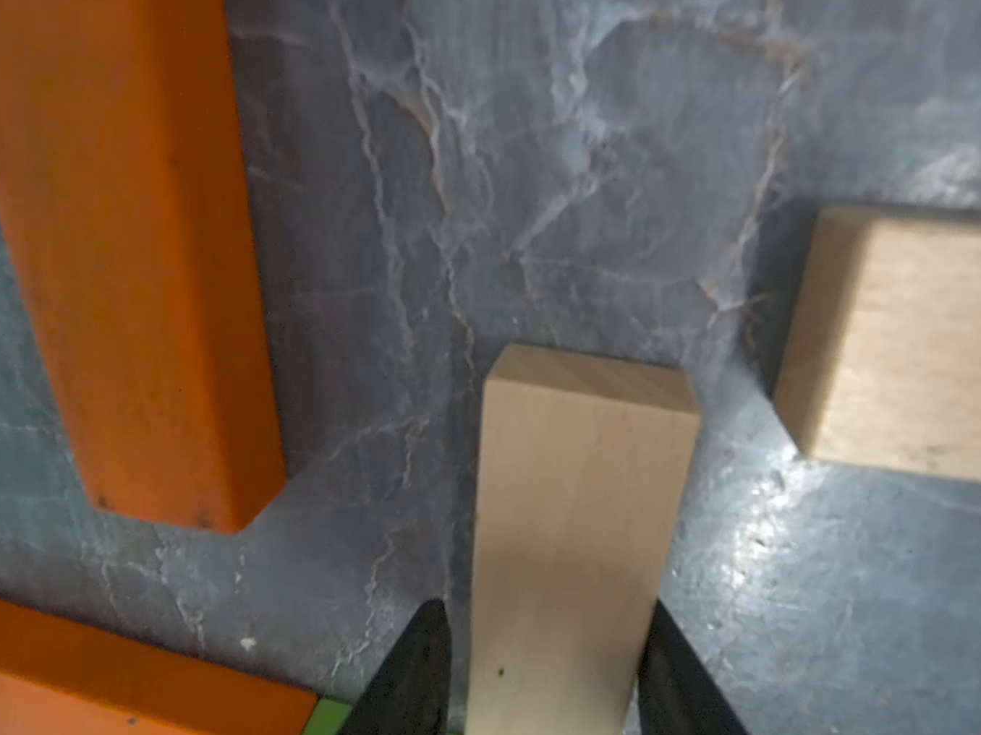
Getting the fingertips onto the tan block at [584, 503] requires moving 0.5 cm to the right, 3.8 cm up and 0.7 cm back.
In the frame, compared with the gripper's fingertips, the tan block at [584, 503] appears higher.
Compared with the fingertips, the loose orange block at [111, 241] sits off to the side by 6.7 cm to the left.
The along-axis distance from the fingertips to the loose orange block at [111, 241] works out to 1.1 cm.
